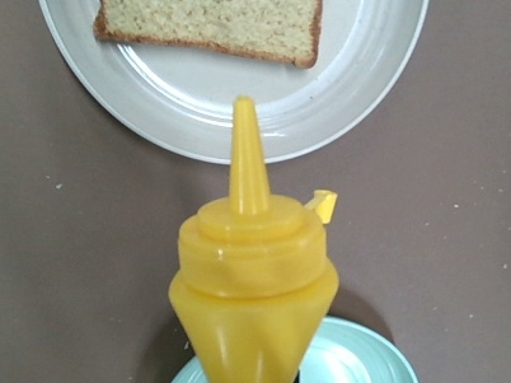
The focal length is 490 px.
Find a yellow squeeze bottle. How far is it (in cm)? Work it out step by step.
Location: (256, 284)
Endpoints: (170, 287), (314, 331)
Apparent span = √((314 − 170)² + (331 − 287)²) = 151 px
Actual span ≈ 3.8 cm
Distance = focal length × actual span ÷ apparent span = 490 × 3.8 ÷ 151 = 12.3 cm
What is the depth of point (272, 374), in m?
0.121
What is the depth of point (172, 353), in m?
0.341
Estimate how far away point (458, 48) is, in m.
0.304
